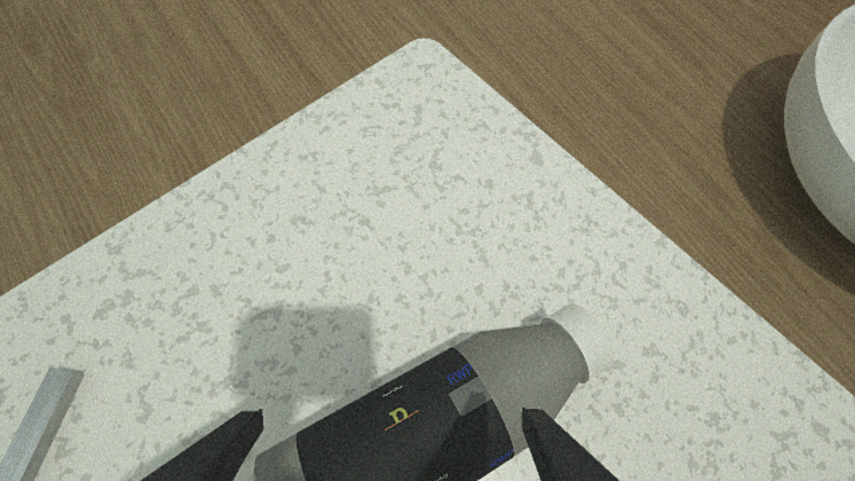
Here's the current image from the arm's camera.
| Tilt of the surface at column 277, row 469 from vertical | 51° |
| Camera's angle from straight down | 24° |
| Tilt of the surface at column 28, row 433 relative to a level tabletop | 0° |
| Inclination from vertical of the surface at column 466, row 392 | 77° |
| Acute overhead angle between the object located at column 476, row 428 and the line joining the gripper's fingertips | 28° |
